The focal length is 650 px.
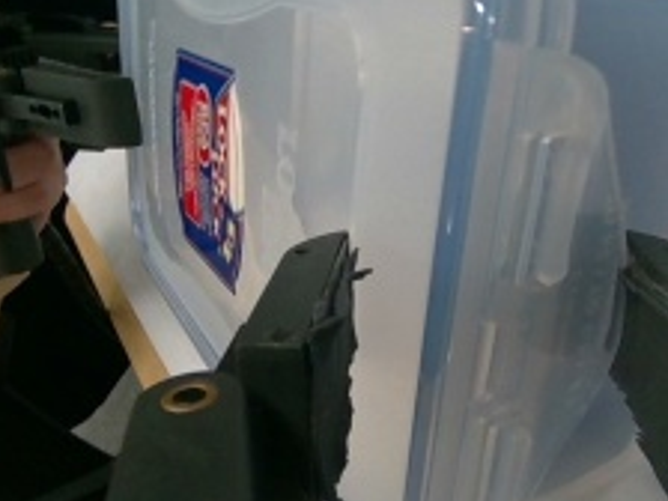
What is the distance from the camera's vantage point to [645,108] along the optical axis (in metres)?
0.092

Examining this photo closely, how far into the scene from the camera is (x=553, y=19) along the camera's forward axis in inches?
2.81

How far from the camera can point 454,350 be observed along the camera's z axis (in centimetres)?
8.2

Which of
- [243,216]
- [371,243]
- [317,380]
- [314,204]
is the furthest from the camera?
[243,216]

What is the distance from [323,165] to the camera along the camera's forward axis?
0.411 feet

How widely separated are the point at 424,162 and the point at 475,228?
0.014m

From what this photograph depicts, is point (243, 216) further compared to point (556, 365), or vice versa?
point (243, 216)

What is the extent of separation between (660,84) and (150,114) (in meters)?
0.184

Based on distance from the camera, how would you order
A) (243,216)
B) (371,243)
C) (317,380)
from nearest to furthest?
(317,380) → (371,243) → (243,216)

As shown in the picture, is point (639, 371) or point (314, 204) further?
point (314, 204)

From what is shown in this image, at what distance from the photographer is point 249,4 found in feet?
0.518

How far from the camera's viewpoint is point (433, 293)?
0.082 metres

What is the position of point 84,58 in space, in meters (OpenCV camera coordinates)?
(-0.095, -0.075, 0.266)

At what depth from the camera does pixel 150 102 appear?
0.236 m

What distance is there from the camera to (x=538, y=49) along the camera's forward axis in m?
0.071

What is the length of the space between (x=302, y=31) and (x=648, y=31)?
0.063m

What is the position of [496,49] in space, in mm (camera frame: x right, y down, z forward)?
(18, -22, 69)

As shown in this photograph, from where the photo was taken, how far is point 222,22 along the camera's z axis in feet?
0.581

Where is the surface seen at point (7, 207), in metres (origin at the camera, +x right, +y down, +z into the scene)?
(-0.131, -0.018, 0.284)

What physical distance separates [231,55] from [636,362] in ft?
0.432

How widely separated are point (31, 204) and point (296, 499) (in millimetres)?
252

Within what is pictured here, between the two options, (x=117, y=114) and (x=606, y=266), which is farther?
(x=117, y=114)

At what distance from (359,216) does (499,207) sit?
3.5 cm
